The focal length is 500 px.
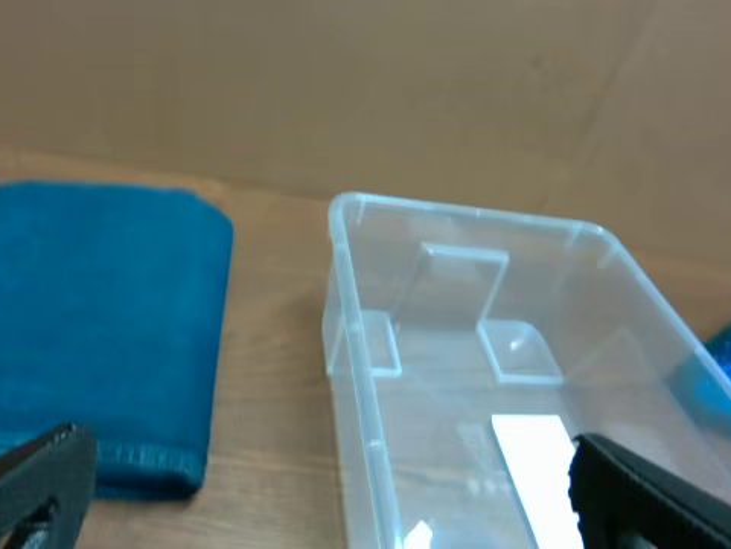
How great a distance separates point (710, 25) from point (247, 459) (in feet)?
2.19

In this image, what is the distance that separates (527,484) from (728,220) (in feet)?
1.94

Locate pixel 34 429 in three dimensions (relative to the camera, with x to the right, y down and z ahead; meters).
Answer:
(-0.208, 0.097, 0.294)

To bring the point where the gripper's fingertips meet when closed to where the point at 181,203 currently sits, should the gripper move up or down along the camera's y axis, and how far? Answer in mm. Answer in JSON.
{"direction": "up", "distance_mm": 103}

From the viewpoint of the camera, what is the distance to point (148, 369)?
335 millimetres

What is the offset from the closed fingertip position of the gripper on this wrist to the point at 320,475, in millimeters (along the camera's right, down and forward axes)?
(-27, 118, 279)

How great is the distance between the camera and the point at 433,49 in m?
0.56

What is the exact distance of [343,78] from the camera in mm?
568

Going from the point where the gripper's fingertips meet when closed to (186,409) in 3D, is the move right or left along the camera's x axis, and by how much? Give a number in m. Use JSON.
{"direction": "left", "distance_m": 0.115}

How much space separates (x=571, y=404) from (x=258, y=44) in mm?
494

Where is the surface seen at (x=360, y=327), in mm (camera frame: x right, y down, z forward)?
(-4, 33, 312)

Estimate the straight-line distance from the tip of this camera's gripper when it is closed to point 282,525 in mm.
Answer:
286

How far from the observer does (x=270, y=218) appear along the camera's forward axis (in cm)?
59.9

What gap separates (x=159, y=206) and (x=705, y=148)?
2.265ft

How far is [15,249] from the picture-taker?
392 mm

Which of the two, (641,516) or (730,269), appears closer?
(641,516)

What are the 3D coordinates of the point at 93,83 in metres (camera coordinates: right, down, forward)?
(-0.309, -0.217, 0.538)

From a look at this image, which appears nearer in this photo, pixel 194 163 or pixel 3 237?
pixel 3 237

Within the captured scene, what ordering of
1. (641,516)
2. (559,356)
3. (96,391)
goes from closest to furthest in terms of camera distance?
(641,516) → (96,391) → (559,356)

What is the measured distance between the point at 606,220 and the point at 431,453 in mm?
494

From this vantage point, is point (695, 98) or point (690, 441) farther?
point (695, 98)

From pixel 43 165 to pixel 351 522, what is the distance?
0.53 metres

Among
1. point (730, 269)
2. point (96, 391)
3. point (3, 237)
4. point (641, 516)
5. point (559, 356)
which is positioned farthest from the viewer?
point (730, 269)

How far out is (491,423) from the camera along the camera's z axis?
450 millimetres

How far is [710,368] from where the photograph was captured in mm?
373

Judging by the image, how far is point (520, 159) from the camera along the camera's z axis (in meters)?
0.66

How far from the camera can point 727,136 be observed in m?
0.67
